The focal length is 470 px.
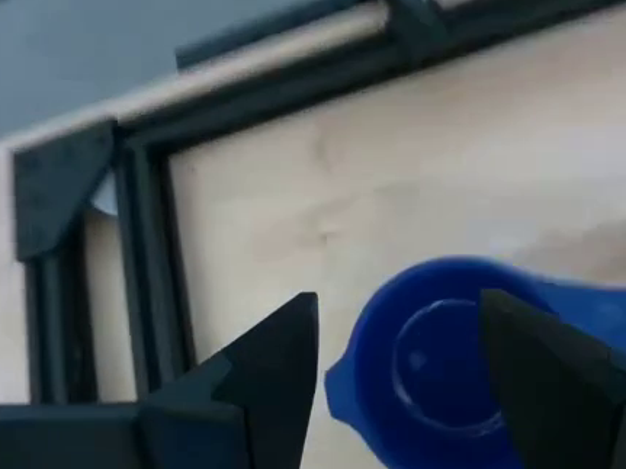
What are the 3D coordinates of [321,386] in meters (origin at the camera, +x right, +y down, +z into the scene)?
(0.004, 0.067, 0.208)

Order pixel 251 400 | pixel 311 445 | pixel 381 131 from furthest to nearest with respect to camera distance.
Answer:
pixel 381 131 → pixel 311 445 → pixel 251 400

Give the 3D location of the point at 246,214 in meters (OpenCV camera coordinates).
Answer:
(-0.033, -0.010, 0.243)

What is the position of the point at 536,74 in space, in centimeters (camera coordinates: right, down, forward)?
(10.9, -7.8, 21.9)

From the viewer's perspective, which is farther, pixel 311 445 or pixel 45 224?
pixel 45 224

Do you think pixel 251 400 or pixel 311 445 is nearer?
pixel 251 400

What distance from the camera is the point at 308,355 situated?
9.1 centimetres

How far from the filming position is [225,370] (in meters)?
0.07

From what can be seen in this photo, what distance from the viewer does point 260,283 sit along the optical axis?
23.0cm

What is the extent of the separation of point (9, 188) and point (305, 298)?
0.772 feet

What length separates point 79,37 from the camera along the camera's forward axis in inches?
56.28

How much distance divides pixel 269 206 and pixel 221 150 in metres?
0.04

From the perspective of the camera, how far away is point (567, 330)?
0.08 metres

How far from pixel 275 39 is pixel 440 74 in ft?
0.30

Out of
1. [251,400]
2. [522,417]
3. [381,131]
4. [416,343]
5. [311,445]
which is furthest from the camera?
[381,131]

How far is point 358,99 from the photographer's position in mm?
242

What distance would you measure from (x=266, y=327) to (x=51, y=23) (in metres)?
1.73

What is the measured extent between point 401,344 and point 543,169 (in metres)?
0.11

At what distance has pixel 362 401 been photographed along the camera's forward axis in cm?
15.5

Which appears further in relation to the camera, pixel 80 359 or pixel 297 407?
pixel 80 359

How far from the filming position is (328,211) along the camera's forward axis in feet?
0.76

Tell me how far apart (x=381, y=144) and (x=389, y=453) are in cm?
14.3

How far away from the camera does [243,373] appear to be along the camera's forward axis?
0.07 m
